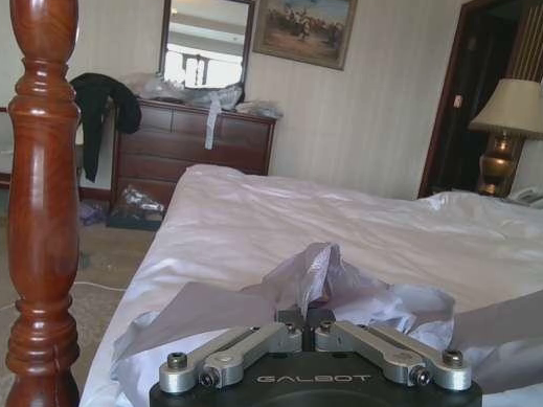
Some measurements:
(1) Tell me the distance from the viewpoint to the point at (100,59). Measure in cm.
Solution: about 336 centimetres
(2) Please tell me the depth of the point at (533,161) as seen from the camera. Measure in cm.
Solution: about 264 centimetres
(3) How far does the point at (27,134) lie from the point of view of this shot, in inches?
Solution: about 22 inches
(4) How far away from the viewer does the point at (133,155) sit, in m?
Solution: about 3.10 metres
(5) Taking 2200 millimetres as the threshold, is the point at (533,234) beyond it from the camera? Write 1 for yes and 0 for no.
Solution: 0
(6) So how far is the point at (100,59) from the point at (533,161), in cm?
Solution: about 327 centimetres
